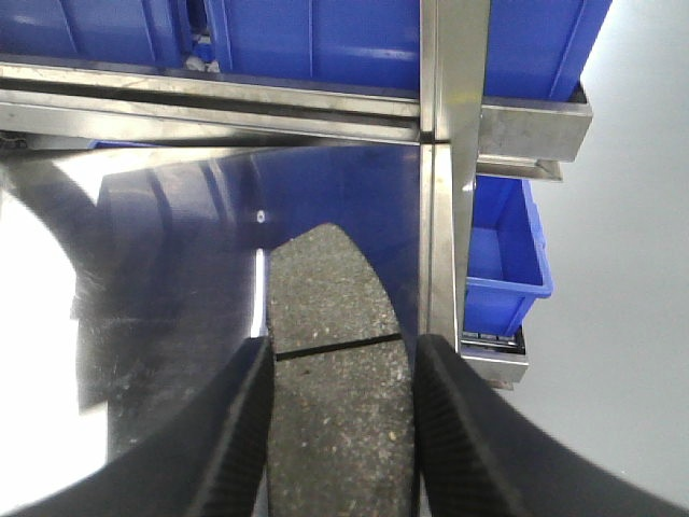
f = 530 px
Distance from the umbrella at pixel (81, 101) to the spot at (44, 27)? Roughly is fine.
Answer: I'd need a view that shows the umbrella, and this one doesn't.
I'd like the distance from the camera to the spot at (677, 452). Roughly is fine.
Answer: 44 inches
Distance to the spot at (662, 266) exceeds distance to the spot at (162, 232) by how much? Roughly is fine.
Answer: 36 inches
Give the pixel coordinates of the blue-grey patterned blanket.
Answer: The camera can't see the blue-grey patterned blanket from here.
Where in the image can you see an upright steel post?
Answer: (451, 108)
